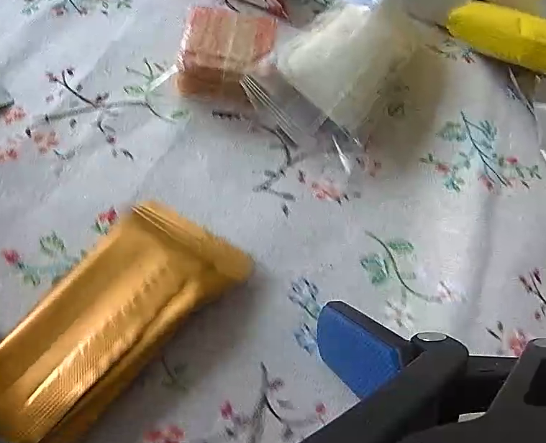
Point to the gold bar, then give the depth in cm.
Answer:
(101, 329), 13.5 cm

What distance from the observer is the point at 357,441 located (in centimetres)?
6.7

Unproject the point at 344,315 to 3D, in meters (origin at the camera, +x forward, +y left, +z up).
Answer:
(0.126, -0.018, -0.022)

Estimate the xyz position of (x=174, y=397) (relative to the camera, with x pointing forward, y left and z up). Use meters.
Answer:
(0.143, 0.026, -0.050)

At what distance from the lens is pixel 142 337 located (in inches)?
5.40

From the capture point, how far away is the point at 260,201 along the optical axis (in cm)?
18.4

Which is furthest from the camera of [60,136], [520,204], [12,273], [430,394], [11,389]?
[520,204]

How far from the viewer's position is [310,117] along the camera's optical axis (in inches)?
7.31

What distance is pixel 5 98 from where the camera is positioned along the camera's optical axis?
0.186 metres

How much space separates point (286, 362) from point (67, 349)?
0.063 m

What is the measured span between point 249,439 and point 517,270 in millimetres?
115

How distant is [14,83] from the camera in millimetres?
192

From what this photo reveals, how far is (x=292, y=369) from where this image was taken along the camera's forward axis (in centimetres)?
15.5

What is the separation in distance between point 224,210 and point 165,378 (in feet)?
0.201

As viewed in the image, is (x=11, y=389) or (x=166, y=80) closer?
(x=11, y=389)

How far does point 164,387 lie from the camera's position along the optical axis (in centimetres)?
14.4

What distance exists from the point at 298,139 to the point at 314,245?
40 millimetres

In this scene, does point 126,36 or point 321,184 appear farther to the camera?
point 126,36
